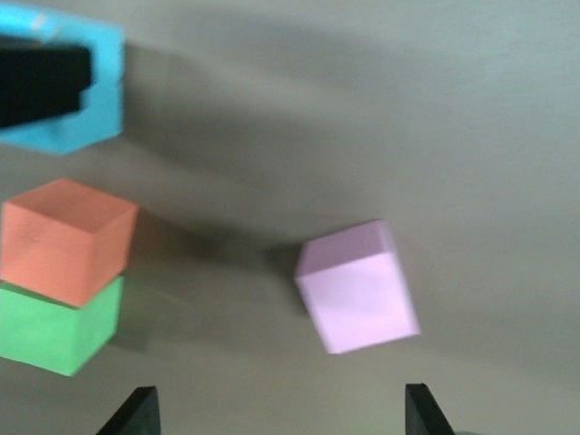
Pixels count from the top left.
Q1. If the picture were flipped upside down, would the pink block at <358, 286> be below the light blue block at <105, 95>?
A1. no

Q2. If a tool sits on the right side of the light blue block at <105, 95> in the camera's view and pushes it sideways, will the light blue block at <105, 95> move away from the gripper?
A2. yes

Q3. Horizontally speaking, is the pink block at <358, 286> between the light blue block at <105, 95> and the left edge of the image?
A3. no

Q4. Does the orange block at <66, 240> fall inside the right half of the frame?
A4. no

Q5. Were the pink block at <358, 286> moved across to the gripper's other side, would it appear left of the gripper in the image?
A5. yes

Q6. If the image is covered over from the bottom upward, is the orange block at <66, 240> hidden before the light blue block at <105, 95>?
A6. yes

